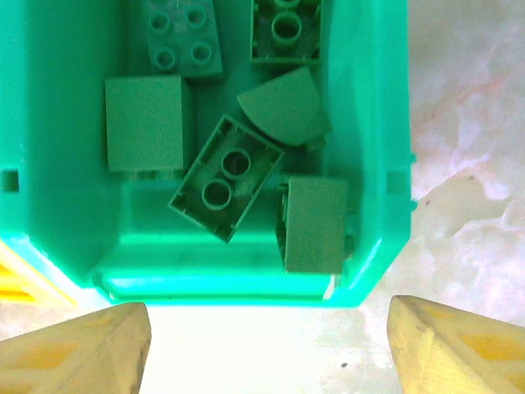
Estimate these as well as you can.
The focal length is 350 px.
**Question:** fingertip offset to the small green studded plastic brick at (148,109) in gripper frame? Round it. Spell it out.
**Answer:** left two inches; up one inch; forward three inches

**Question:** How far is the green lego at (236,161) beyond where the jaws currently end, along the gripper axis? Round it. Spell it out.
**Answer:** three inches

**Question:** Determine, in the wrist camera frame, whether the TCP must shift up or down to point straight at the green lego at (236,161).
**Answer:** up

**Question:** Relative to the gripper, how far over to the left or right is the green rectangular plastic bin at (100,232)? Round it. Spell it out.
**Answer:** left three inches

**Question:** Distance from the jaw tips to the green rectangular plastic bin along the approach axis? Round it. Spell it out.
**Answer:** two inches

